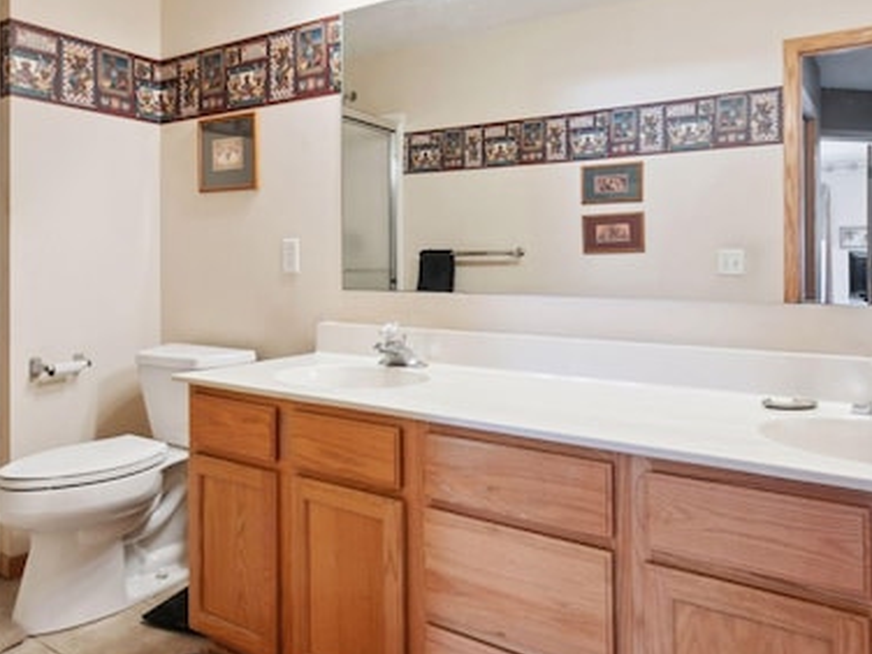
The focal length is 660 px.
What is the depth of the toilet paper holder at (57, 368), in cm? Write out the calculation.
Edges: (28, 371), (92, 366)
True span: about 22.7 cm
Span in the image = sqrt((92 - 28)^2 + (371 - 366)^2) = 64 px
Distance = focal length * true span / span in the image = 660 * 22.7 / 64 = 234.1 cm
